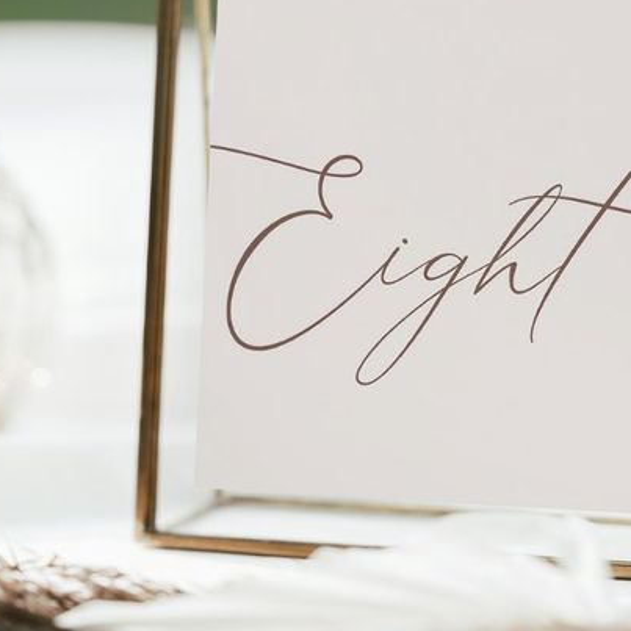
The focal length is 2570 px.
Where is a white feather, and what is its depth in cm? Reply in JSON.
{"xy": [360, 605], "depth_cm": 51.3}
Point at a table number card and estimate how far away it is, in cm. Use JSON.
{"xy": [434, 154], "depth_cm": 57.2}
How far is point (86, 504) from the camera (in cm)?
63.1
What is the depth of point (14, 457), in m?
0.642
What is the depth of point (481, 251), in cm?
57.1
